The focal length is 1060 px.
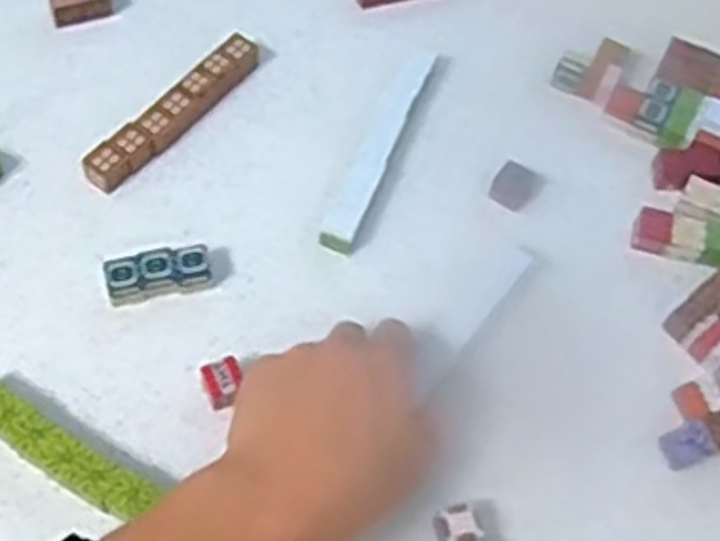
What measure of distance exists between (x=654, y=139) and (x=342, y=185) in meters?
0.214

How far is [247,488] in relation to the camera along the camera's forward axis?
465 millimetres

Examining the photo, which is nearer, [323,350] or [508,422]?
[323,350]

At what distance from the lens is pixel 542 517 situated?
1.925 feet

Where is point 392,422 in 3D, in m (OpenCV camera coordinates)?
(0.016, 0.073, 0.519)

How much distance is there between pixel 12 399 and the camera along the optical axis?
585 mm

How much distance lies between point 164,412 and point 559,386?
230mm

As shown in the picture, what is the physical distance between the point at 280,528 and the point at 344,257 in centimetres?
23.4

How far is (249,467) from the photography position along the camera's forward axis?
47.1 centimetres

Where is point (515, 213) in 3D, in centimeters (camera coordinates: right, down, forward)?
(10.0, -3.7, 68.2)

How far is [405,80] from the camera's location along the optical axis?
0.716 metres

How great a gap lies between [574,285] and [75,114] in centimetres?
35.2

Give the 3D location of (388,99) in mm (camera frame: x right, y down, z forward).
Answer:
(19, -115, 705)

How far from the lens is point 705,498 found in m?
0.598

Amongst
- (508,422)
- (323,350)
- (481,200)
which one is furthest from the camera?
(481,200)

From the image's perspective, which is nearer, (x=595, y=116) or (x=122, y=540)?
(x=122, y=540)

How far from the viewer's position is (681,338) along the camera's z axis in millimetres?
636

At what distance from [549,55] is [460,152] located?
120mm

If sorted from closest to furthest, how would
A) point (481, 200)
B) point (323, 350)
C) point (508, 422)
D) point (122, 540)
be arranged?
1. point (122, 540)
2. point (323, 350)
3. point (508, 422)
4. point (481, 200)

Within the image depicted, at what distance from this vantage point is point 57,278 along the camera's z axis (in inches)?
25.59

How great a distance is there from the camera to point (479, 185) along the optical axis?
69.2 cm

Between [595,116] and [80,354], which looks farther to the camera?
[595,116]

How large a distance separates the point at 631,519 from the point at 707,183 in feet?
0.750
